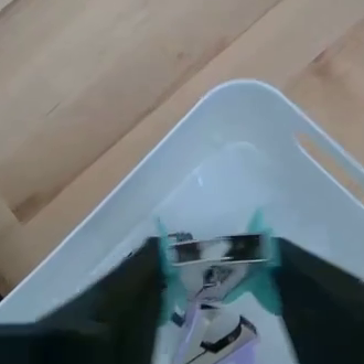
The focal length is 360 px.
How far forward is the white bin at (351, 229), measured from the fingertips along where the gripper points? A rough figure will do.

10 centimetres

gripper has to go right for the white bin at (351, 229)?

yes

